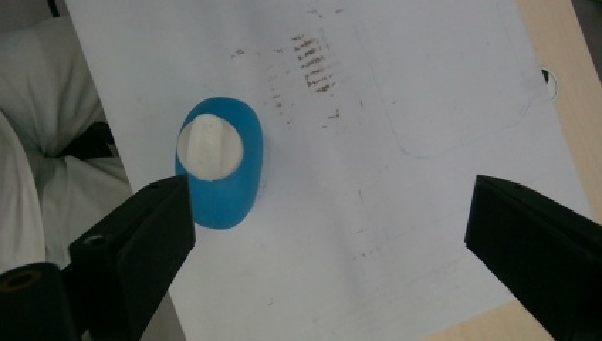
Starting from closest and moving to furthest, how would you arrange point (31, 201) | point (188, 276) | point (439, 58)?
point (188, 276)
point (439, 58)
point (31, 201)

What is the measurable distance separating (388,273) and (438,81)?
0.768 feet

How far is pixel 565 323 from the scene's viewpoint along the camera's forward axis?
0.216 feet

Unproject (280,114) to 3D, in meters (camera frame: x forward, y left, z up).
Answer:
(0.352, 0.023, 0.063)

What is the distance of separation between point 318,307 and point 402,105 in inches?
9.95

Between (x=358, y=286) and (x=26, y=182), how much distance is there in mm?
474

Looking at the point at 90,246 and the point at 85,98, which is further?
the point at 85,98

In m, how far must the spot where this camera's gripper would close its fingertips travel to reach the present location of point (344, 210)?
0.25

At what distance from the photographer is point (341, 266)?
353 millimetres

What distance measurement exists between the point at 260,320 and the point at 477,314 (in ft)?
0.84

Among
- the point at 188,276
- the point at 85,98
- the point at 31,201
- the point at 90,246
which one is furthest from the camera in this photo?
the point at 85,98

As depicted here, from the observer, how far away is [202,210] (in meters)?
0.19

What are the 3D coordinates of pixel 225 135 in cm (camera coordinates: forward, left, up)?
(15.3, 3.7, 1.7)

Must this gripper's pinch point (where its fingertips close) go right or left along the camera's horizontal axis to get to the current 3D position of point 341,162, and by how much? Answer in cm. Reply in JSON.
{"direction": "right", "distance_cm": 3.8}

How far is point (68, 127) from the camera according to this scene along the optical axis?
1.631 ft

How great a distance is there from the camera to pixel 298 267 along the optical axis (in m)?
0.35

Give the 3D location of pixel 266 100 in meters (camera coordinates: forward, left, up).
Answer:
(0.352, 0.039, 0.079)

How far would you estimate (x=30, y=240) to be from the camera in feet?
1.38

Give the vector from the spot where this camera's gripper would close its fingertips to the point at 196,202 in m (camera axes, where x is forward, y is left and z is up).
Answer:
(0.073, 0.071, -0.013)

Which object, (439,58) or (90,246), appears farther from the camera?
(439,58)

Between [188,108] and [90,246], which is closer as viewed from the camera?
[90,246]

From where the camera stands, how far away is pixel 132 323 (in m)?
0.06

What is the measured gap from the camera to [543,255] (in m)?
0.07

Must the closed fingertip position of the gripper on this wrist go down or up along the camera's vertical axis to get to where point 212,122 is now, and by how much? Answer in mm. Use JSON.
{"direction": "up", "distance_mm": 29}

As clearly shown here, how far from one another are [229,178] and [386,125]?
24.0 centimetres

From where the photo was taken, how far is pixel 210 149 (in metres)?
0.15

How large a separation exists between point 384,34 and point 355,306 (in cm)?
31.8
